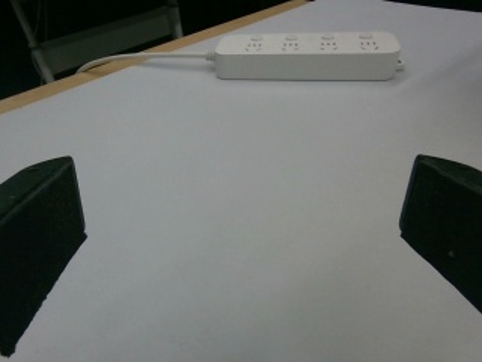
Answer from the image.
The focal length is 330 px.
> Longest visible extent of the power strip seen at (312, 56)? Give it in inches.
7.7 in.
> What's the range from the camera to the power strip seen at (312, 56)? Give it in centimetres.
About 35.0 cm from the camera.
